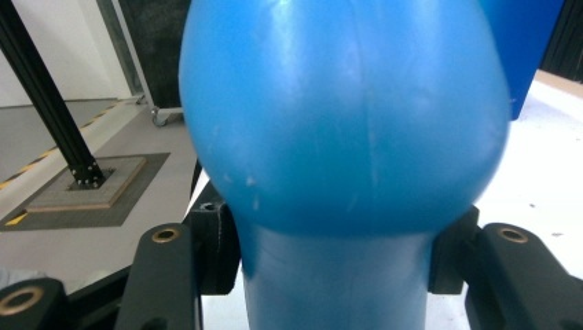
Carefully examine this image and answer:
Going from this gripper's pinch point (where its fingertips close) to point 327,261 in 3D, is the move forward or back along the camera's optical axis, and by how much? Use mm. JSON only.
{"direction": "back", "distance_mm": 56}

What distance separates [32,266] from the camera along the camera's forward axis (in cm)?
113.1

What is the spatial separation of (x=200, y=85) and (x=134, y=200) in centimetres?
156.2

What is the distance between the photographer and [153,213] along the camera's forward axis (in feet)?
4.34

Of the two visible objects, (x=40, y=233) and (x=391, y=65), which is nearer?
(x=391, y=65)

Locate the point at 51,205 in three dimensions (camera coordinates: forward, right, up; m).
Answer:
(1.403, -1.133, -0.194)

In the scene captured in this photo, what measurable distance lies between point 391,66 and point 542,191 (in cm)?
29.3

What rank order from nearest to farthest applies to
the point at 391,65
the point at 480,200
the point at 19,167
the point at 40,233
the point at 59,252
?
the point at 391,65 → the point at 480,200 → the point at 59,252 → the point at 40,233 → the point at 19,167

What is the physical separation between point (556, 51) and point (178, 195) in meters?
1.70

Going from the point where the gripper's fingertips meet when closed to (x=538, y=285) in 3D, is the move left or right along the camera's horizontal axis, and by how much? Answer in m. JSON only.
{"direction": "right", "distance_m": 0.035}

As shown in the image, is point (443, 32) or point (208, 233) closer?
point (443, 32)

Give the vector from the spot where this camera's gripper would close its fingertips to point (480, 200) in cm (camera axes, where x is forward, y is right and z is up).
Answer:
(13.8, 15.1, -2.3)

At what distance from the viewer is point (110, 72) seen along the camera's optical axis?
2507mm

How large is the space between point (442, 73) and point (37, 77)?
1.58m

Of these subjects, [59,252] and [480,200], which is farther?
[59,252]

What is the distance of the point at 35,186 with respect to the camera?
5.154ft

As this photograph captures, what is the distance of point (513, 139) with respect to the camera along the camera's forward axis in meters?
0.33

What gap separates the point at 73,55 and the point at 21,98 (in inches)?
29.42

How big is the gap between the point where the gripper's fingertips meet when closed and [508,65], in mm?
339

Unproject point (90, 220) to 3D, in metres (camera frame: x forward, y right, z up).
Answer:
(1.316, -0.891, -0.249)

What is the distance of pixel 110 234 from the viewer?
1.24 m

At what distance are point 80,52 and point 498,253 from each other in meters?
3.10

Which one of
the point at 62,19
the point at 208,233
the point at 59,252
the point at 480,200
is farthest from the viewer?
the point at 62,19

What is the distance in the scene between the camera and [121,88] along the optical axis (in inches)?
101.68

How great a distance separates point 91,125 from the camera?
88.31 inches

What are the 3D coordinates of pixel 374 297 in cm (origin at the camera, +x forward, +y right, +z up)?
(6.4, 1.8, -2.9)

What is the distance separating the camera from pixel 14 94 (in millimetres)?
2657
